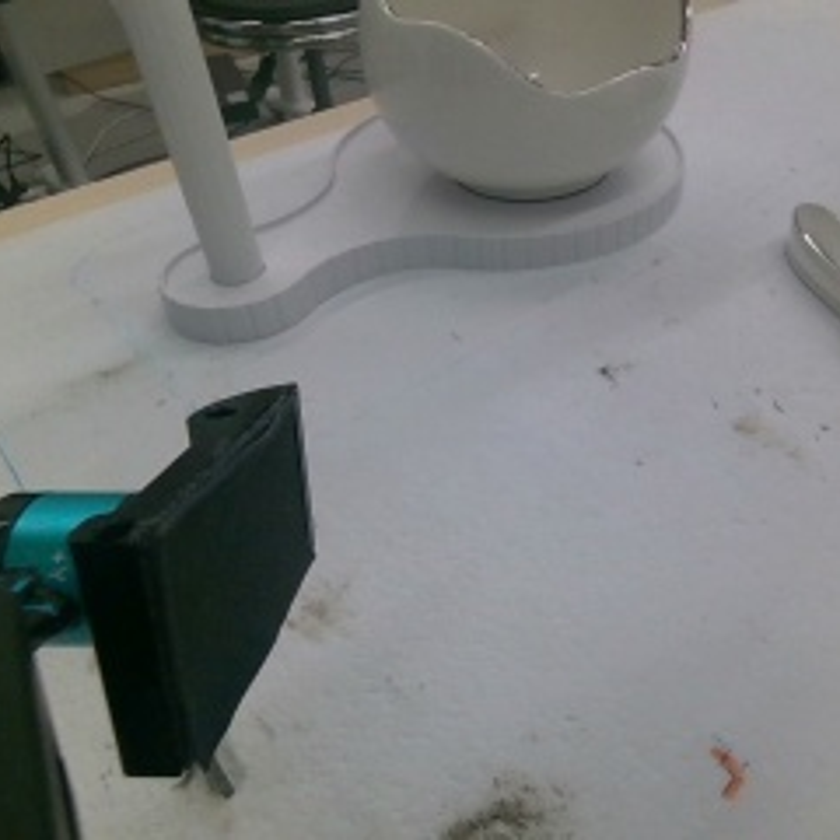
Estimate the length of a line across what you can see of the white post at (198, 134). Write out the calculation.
Physical size ≈ 1.8 cm
Edges: (168, 146), (220, 127)
Size in the image = √((220 - 168)² + (146 - 127)²) = 55 px
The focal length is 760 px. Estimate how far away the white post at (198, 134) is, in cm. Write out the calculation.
Distance = focal length × physical size / size in the image = 760 × 1.8 / 55 = 24.9 cm
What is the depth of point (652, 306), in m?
0.29
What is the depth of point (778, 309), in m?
0.29
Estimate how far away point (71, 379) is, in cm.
26.7
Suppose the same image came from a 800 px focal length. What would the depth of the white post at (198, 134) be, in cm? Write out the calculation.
Distance = focal length × physical size / size in the image = 800 × 1.8 / 55 = 26.2 cm
